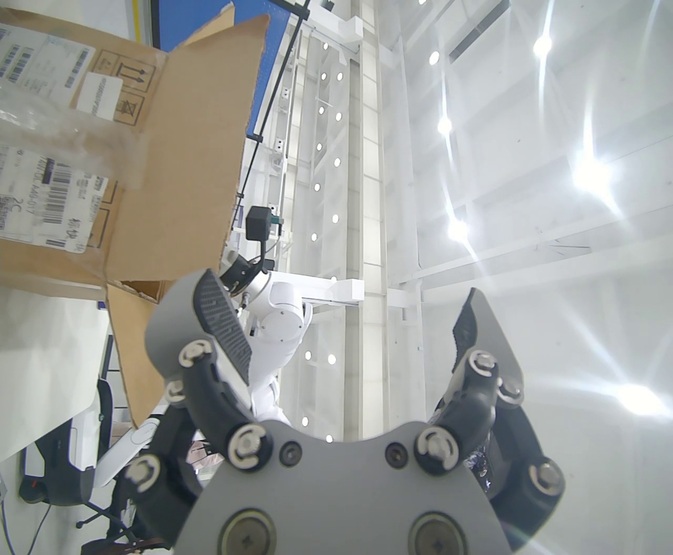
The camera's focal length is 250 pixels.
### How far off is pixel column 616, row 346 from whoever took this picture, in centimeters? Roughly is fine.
232 cm

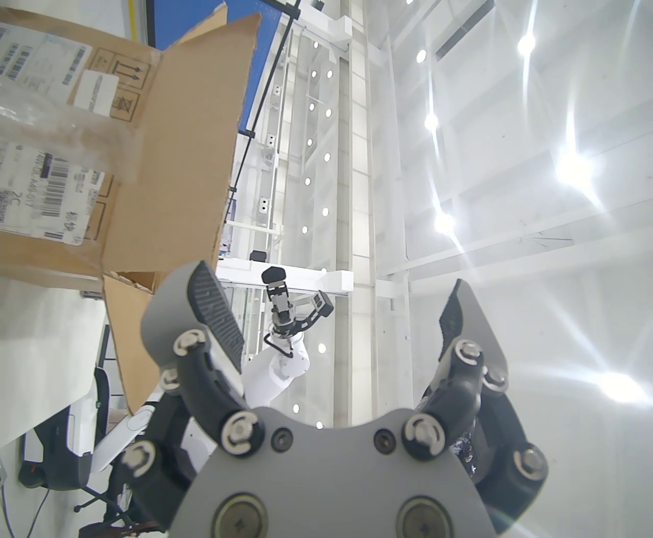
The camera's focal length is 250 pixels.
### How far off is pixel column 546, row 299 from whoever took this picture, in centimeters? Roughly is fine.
274 cm

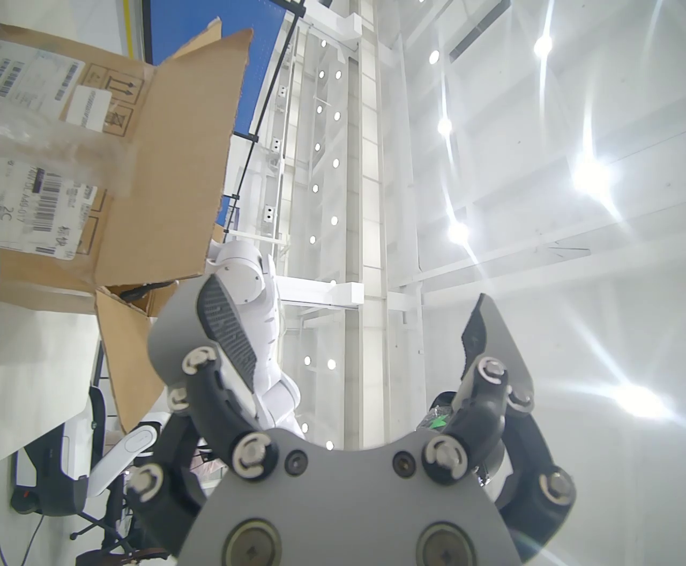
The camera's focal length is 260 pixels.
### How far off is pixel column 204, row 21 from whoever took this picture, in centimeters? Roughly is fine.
177 cm

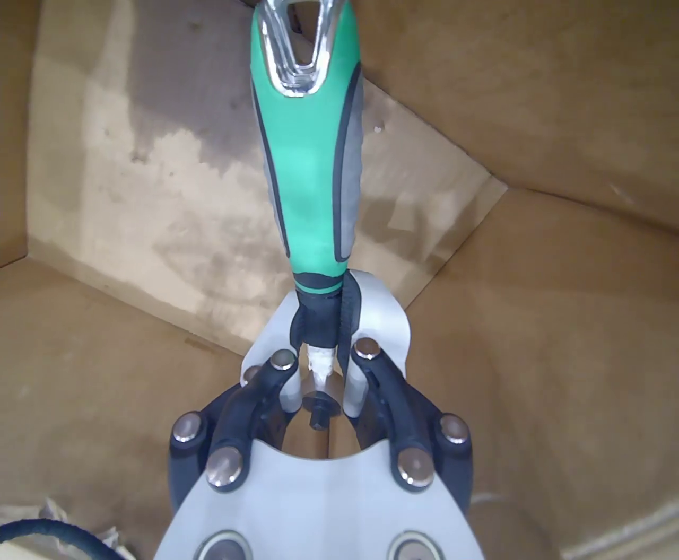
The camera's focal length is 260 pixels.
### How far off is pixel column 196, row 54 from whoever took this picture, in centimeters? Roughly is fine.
13 cm

